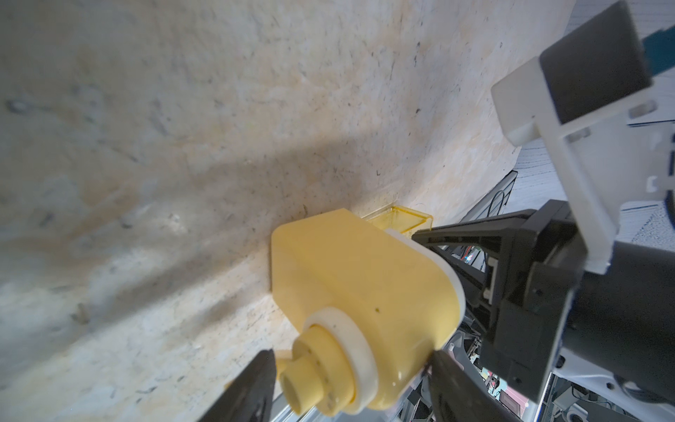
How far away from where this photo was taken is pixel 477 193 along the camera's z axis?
0.379m

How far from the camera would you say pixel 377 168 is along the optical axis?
0.160 meters

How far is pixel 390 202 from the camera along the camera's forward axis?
0.191 meters

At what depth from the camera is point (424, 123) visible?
182 mm

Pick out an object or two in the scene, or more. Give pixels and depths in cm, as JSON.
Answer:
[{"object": "pencil sharpener", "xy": [365, 277], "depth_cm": 9.0}]

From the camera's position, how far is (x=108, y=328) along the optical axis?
0.082 m

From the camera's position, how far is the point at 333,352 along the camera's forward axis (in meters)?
0.073

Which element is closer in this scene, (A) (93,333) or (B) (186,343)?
(A) (93,333)

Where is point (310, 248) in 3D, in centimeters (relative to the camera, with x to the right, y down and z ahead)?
(-1.3, 1.3, 10.2)

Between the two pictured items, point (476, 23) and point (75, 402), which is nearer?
point (75, 402)

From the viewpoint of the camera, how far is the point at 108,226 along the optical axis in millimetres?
72

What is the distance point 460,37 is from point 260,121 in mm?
167

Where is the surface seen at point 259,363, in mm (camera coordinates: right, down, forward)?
(-29, 48, 83)

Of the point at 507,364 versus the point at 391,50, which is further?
the point at 391,50

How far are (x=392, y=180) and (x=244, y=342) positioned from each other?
0.139 m

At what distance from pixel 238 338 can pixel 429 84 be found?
7.62 inches

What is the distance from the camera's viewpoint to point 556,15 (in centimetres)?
30.4
